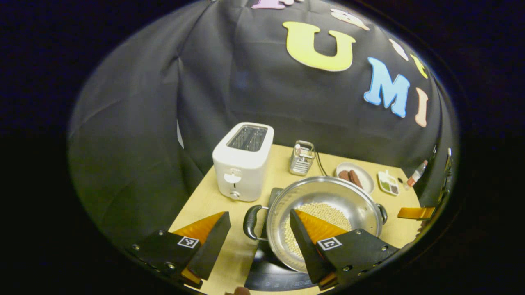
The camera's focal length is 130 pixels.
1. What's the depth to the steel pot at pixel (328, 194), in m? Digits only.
0.297
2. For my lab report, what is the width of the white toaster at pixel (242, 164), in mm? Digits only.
128
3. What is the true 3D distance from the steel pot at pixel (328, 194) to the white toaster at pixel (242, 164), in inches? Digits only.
9.5
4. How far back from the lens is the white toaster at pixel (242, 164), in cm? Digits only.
27.4
